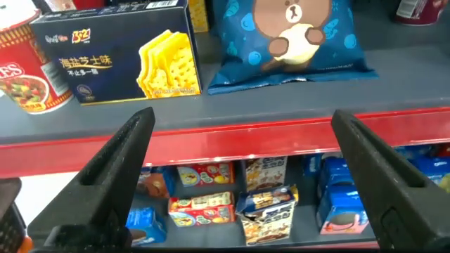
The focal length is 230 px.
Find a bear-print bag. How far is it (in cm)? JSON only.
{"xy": [290, 41], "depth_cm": 25.5}
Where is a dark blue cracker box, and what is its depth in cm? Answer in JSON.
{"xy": [121, 49], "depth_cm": 25.2}
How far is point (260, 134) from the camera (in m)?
0.25
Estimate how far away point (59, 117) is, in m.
0.29
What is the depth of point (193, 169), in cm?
64.5
